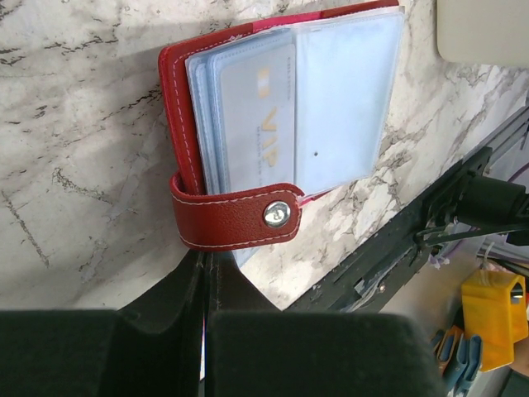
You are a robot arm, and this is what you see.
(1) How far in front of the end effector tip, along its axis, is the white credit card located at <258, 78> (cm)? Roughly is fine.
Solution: Approx. 4cm
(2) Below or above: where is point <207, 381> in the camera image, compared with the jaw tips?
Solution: Below
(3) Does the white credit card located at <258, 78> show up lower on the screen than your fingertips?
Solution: No
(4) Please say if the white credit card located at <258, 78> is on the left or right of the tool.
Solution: Right
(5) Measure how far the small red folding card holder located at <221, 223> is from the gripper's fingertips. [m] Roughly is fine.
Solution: Approx. 0.04m
